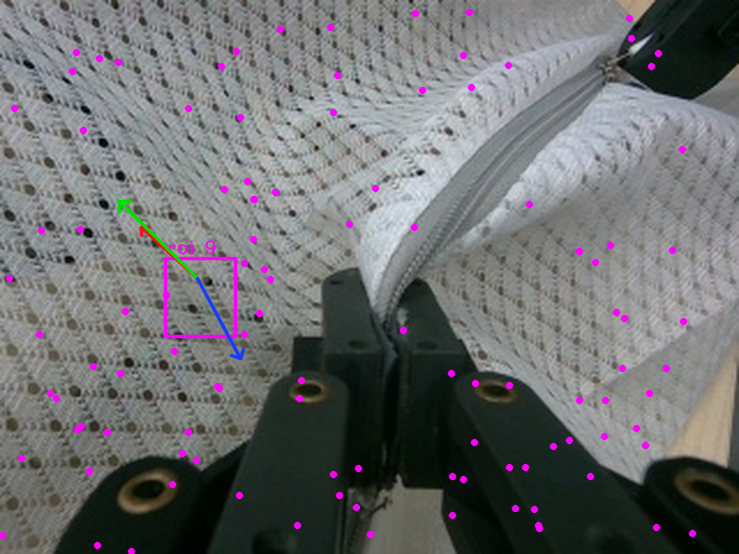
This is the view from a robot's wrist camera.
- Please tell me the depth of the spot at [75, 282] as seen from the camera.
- 107 millimeters
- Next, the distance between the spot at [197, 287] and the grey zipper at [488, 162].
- 86 millimeters
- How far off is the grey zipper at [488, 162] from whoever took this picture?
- 117 millimeters
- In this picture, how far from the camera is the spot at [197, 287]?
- 142 millimeters
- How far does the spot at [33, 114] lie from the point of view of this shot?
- 103 millimeters
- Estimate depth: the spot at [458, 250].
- 123 millimeters
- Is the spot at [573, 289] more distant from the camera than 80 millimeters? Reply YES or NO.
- YES
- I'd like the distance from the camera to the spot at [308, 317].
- 150 millimeters
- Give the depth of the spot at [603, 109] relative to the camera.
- 148 millimeters
